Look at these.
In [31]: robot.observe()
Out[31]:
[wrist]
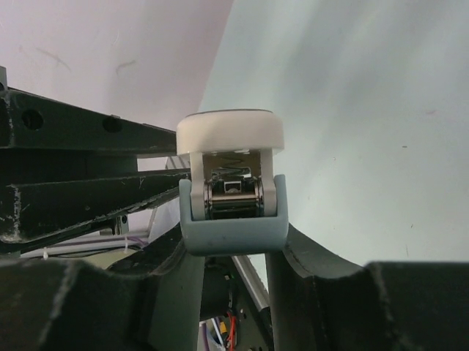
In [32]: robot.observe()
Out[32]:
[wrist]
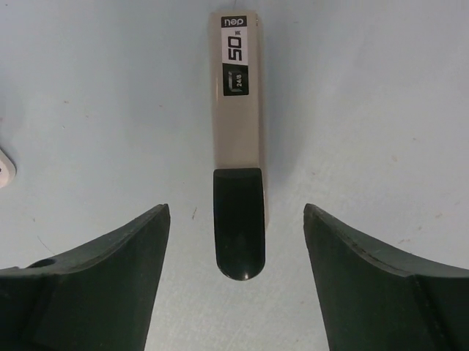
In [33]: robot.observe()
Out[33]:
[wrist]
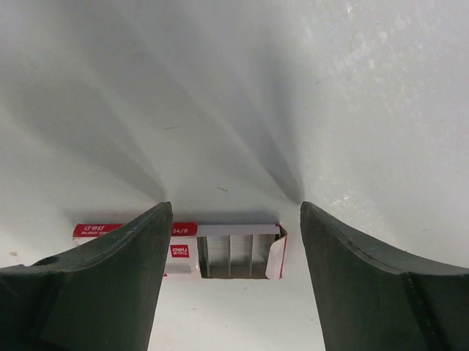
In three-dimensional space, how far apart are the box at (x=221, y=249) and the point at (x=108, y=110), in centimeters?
9.7 centimeters
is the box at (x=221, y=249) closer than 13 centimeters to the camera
No
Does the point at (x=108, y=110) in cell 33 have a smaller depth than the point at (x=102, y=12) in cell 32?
Yes
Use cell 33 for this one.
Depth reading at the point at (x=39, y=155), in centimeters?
13.5 centimeters
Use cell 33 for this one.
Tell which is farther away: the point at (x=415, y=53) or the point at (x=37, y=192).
The point at (x=37, y=192)
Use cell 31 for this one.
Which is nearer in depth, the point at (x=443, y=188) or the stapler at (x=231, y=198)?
The stapler at (x=231, y=198)
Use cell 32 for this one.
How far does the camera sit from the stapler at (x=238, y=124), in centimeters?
15.2 centimeters
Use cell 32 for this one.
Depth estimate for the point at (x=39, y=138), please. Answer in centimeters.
20.5 centimeters
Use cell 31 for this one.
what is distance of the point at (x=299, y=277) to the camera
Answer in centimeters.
6.2 centimeters
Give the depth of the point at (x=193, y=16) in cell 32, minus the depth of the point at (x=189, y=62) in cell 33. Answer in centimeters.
6.8 centimeters
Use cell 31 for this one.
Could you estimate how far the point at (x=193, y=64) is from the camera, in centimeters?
48.6 centimeters
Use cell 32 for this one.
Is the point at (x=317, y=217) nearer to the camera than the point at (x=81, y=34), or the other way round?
The point at (x=317, y=217)
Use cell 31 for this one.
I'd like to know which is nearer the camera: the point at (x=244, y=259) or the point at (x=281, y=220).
The point at (x=281, y=220)
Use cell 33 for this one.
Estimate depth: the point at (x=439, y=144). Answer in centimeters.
13.0 centimeters
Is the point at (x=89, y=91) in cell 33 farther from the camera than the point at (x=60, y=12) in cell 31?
No
